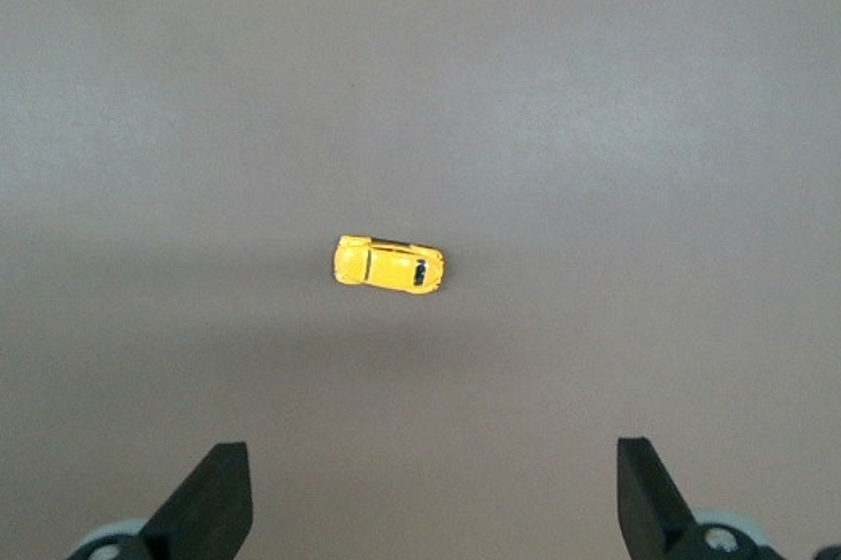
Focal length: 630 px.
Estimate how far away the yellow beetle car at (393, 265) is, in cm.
59.7
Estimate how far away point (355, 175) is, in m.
0.612
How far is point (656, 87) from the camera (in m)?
0.599
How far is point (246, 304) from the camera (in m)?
0.624
